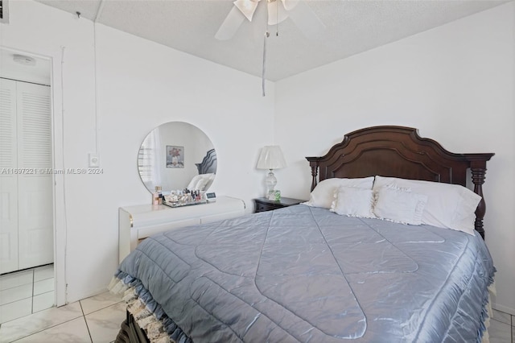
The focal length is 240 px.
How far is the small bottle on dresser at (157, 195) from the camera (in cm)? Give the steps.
Opposite edges: (157, 185), (156, 205)
True size ≈ 20.6 cm
Apparent size = √((157 − 156)² + (205 − 185)²) = 20 px
Depth = focal length × true size / apparent size = 240 × 20.6 / 20 = 247.2 cm
